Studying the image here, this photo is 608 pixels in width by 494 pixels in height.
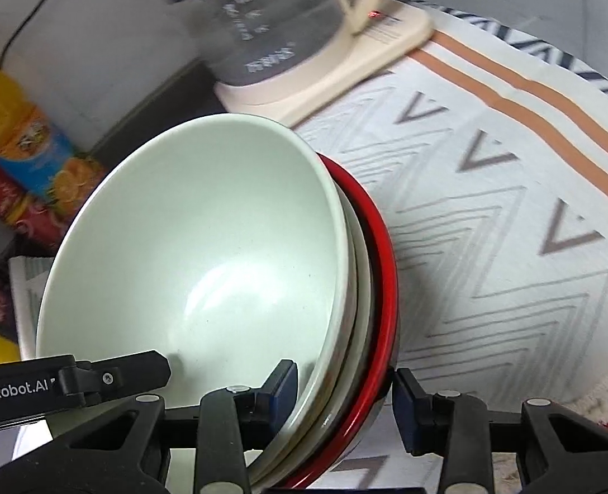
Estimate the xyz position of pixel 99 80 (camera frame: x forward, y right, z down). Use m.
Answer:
(0.443, -0.257, -0.207)

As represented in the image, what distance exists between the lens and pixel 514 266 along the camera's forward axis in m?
0.228

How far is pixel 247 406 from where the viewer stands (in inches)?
3.82

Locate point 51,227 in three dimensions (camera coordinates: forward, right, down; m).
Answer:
(0.456, -0.321, -0.029)

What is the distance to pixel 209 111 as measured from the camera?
46.4 cm

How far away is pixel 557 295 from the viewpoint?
0.682ft

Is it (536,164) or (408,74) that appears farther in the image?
(408,74)

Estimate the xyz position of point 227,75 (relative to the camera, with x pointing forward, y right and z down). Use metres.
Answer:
(0.368, -0.075, -0.163)

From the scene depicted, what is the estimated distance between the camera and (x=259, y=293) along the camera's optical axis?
0.596ft

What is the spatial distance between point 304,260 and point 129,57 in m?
0.426

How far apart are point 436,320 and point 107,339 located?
0.181 metres

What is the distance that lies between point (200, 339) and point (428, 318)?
133 millimetres

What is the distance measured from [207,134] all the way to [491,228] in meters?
0.183

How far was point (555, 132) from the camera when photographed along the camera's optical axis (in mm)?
256

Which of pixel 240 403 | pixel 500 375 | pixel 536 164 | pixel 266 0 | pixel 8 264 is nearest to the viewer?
pixel 240 403

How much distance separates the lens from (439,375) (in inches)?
8.57

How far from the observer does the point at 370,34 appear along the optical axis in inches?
14.80

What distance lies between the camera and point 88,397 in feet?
0.399

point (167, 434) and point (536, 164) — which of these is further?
point (536, 164)

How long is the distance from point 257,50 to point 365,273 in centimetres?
27.9

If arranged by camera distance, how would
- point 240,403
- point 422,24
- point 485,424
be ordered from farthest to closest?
point 422,24
point 240,403
point 485,424

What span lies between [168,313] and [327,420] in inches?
4.47

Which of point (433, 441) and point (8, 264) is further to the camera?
point (8, 264)
